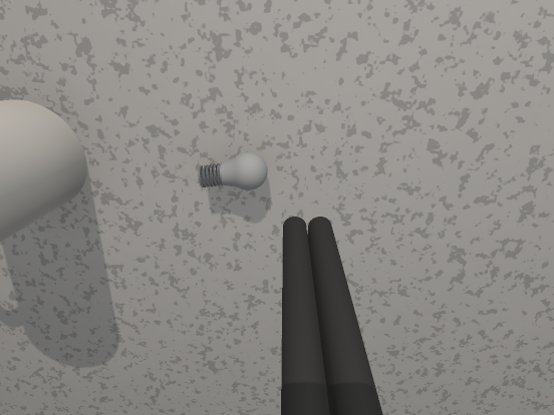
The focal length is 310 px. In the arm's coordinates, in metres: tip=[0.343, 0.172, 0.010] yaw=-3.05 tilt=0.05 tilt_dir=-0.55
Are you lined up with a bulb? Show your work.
Bulb: at (235, 172)
Spot straight below the gripper: (303, 162)
Offset right in the image: about -0.047 m
Offset up in the image: about 0.000 m
Image right, in the arm's axes = (cos(yaw), sin(yaw)) = (cos(-3.05), sin(-3.05)) = (-0.996, -0.091)
Image up, in the arm's axes = (-sin(yaw), cos(yaw)) = (0.091, -0.996)
Move = offset right * image right + offset up * image up = -0.047 * (-0.996, -0.091) + 0.000 * (0.091, -0.996) = (0.047, 0.004) m
Target = tip + move = (0.343, 0.172) + (0.047, 0.004) = (0.390, 0.176) m
Length of the move = sqrt(0.047^2 + 0.004^2) = 0.047 m
Lined up (within 0.02 m)? 0.047 >= 0.02, so no
